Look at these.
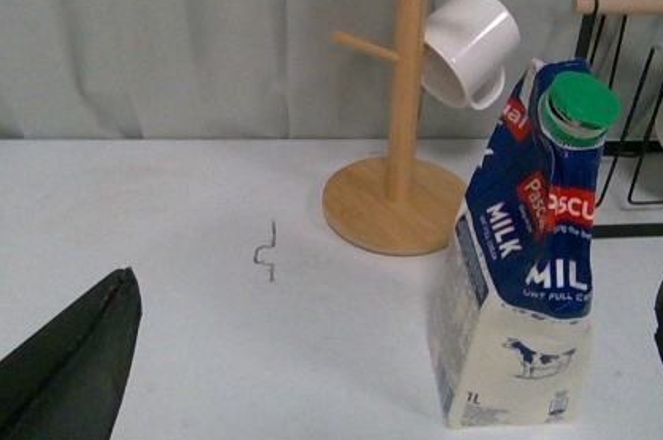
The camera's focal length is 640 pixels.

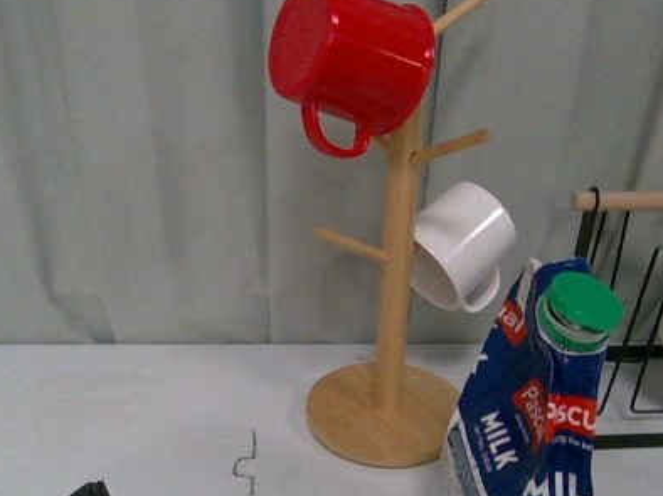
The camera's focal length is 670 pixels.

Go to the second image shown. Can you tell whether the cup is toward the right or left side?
right
